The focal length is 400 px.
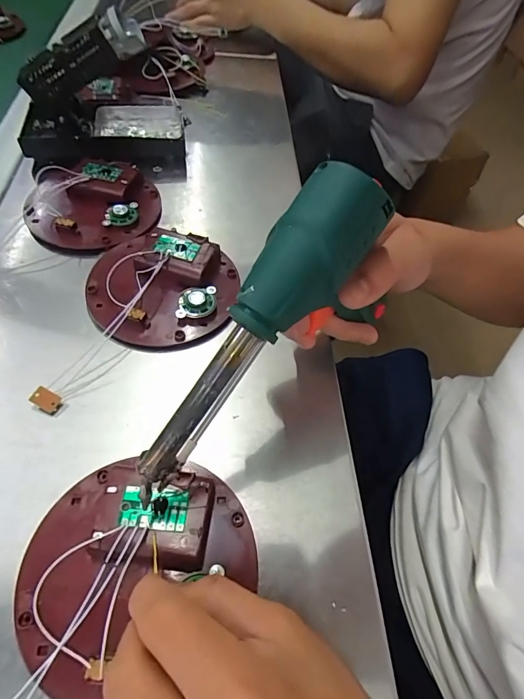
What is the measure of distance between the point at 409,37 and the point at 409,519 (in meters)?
0.605

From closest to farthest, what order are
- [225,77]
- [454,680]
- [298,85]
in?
[454,680]
[225,77]
[298,85]

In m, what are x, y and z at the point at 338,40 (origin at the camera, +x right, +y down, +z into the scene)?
(0.119, -0.479, 0.624)

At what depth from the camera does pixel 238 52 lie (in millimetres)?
639

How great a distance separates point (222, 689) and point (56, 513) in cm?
14.9

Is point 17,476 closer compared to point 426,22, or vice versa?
point 17,476

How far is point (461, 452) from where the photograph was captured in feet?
1.040

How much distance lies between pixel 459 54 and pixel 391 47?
0.635 ft

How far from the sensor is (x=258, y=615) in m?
0.170

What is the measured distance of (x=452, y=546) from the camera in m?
0.285

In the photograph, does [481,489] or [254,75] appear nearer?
[481,489]

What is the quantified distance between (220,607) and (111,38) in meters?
0.457

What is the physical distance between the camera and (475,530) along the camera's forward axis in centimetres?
27.1

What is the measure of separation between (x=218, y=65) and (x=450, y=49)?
36.8 centimetres

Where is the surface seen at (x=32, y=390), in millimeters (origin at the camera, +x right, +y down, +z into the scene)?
(-154, 28, 270)

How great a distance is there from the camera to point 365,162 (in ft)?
2.585

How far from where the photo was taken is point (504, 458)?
0.255 m

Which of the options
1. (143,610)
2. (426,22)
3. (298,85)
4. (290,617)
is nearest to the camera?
(143,610)

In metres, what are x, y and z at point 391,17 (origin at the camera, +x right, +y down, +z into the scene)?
(0.173, -0.443, 0.537)

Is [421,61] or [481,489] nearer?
[481,489]

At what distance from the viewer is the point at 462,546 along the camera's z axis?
10.91 inches

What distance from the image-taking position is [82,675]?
0.182 m

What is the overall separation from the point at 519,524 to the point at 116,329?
0.944ft
